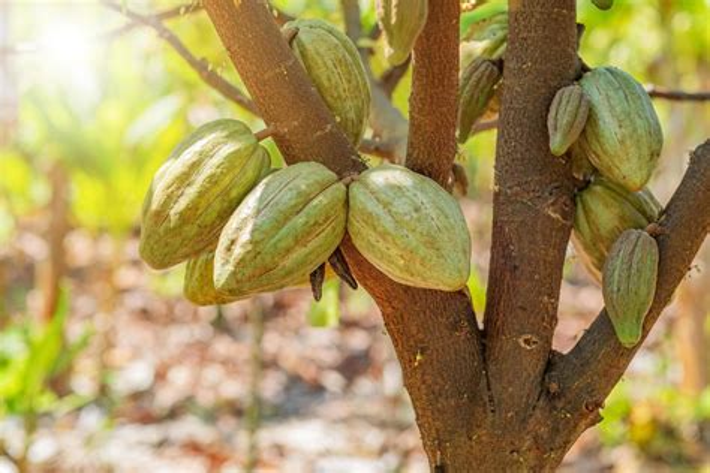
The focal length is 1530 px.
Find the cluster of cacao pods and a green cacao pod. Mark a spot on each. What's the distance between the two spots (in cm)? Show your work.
Cluster of cacao pods: at (292, 222), depth ≈ 144.3 cm
Green cacao pod: at (199, 192), depth ≈ 150.6 cm
Gap across the image ≈ 9.9 cm
Depth gap = 150.6 − 144.3 = 6.3 cm
Distance = √(gap across the image² + depth gap²) = √(9.9² + 6.3²) = 11.7 cm
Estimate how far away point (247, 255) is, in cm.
144.8
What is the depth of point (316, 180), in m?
1.45
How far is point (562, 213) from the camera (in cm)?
158.2
